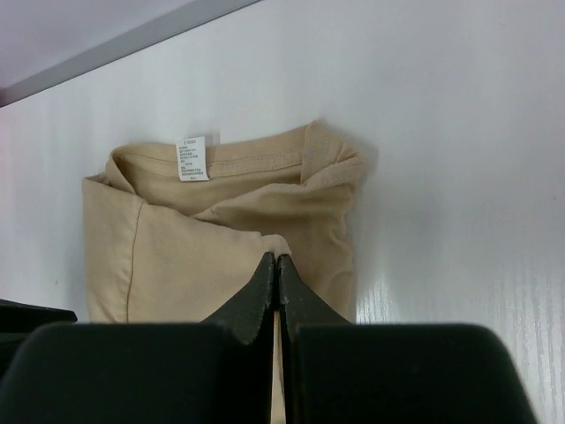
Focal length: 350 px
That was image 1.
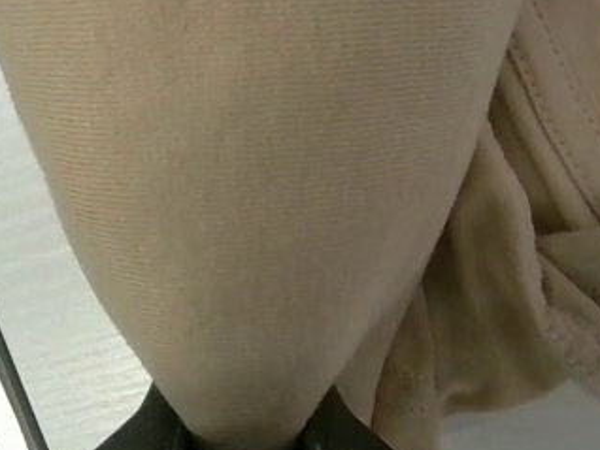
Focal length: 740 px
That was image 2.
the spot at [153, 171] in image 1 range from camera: 27.6 centimeters
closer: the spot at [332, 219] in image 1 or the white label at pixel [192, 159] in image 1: the spot at [332, 219] in image 1
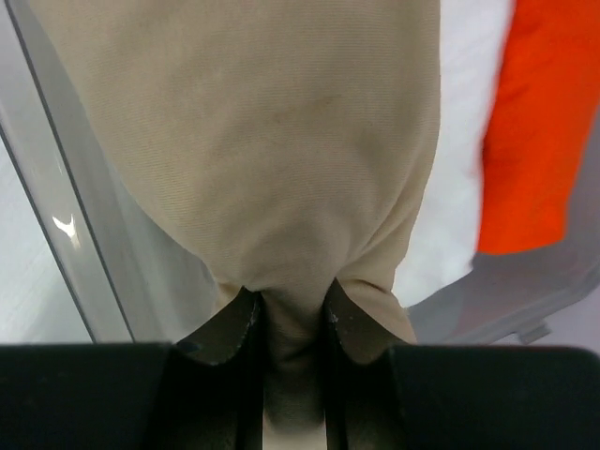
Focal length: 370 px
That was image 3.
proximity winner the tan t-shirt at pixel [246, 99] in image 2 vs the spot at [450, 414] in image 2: the tan t-shirt at pixel [246, 99] in image 2
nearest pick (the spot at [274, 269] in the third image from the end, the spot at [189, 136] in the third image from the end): the spot at [274, 269] in the third image from the end
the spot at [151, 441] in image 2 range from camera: 9.8 centimeters
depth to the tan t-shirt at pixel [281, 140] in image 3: 9.7 centimeters
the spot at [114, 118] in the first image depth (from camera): 32.3 centimeters
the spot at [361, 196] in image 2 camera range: 9.4 centimeters
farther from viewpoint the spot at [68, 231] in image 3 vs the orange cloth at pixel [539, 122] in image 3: the orange cloth at pixel [539, 122] in image 3
